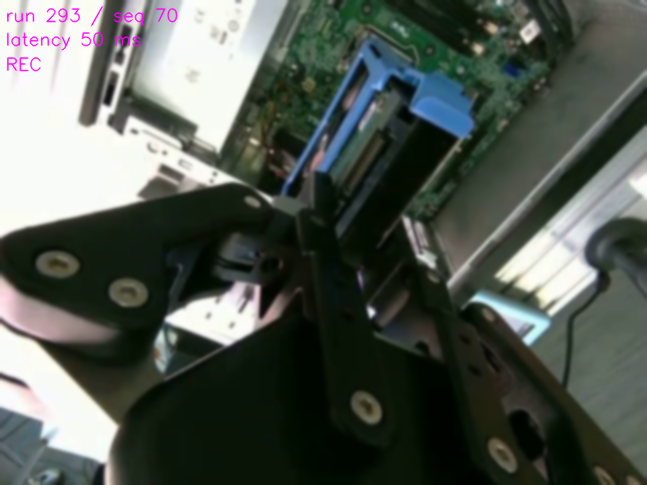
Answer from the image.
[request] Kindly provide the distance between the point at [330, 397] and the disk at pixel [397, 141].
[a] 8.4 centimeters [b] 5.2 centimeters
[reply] [a] 8.4 centimeters
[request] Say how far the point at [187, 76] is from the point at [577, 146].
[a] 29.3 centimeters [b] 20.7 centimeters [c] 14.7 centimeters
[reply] [a] 29.3 centimeters
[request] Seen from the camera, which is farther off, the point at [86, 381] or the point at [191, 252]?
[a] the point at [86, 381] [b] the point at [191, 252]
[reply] [b] the point at [191, 252]
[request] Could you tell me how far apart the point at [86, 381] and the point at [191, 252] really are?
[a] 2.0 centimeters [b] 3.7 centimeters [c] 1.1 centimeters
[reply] [b] 3.7 centimeters
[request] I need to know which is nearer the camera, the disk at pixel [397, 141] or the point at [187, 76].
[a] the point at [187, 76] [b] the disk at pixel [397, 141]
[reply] [b] the disk at pixel [397, 141]
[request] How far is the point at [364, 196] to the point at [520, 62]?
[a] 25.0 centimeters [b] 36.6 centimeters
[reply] [b] 36.6 centimeters
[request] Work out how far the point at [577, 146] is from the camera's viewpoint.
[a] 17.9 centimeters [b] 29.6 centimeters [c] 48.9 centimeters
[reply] [b] 29.6 centimeters
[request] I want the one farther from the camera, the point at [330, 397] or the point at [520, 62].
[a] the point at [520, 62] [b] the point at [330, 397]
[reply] [a] the point at [520, 62]
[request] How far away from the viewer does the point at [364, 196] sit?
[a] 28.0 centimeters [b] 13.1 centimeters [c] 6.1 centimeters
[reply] [b] 13.1 centimeters
